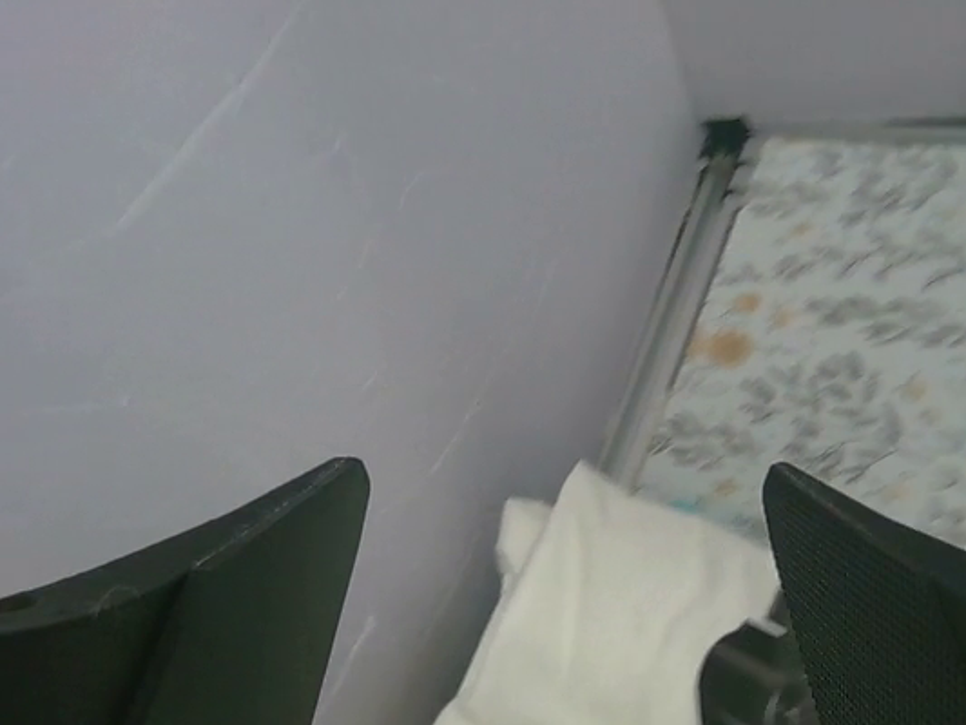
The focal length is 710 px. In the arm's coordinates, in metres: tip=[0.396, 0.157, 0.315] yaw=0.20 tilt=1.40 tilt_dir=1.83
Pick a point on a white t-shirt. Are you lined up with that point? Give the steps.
White t-shirt: pixel (615, 657)
Going straight down, the gripper lands at: (716, 641)
Offset right in the image ≈ -0.048 m
Offset up in the image ≈ -0.004 m
Image right, in the arm's axes = (cos(yaw), sin(yaw)) = (cos(0.20), sin(0.20)) = (0.980, 0.199)
Image up, in the arm's axes = (-sin(yaw), cos(yaw)) = (-0.199, 0.980)
Move = offset right · image right + offset up · image up = -0.048 · (0.980, 0.199) + (-0.004) · (-0.199, 0.980) = (-0.046, -0.013) m
Goal = tip + move = (0.396, 0.157) + (-0.046, -0.013) = (0.350, 0.144) m
Distance to move = √((-0.046)² + (-0.013)²) = 0.048 m
Lined up (within 0.02 m)? 0.048 ≥ 0.02, so no
